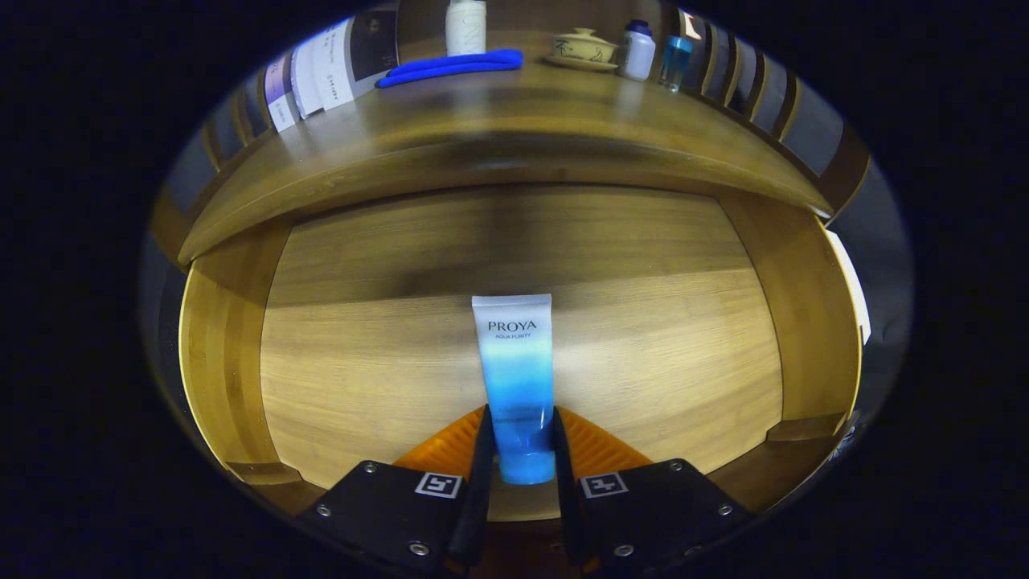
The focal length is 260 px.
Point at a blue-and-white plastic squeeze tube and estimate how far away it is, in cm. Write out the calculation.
Location: (516, 378)
Edges: (485, 391), (553, 389)
Span in the image = √((553 - 485)² + (391 - 389)²) = 68 px
Physical span ≈ 3.4 cm
Depth = focal length · physical span / span in the image = 260 · 3.4 / 68 = 13.0 cm
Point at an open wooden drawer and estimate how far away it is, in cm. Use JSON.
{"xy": [361, 354], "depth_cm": 15.4}
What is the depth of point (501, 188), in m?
0.208
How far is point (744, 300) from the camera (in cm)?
17.8
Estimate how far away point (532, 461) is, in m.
0.110
